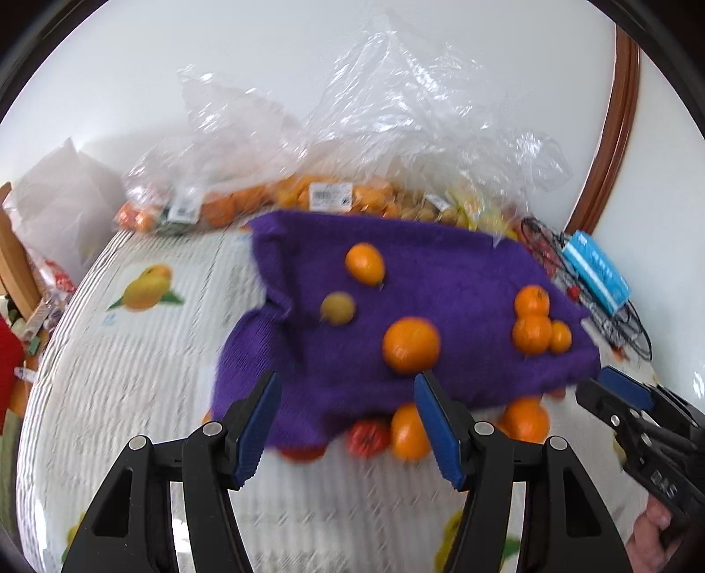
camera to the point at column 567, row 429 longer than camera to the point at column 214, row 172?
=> no
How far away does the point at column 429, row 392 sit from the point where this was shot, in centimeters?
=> 9.7
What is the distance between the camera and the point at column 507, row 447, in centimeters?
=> 6.3
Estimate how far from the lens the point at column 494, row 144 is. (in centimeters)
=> 19.7
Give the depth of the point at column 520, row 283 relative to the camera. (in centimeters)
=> 30.8
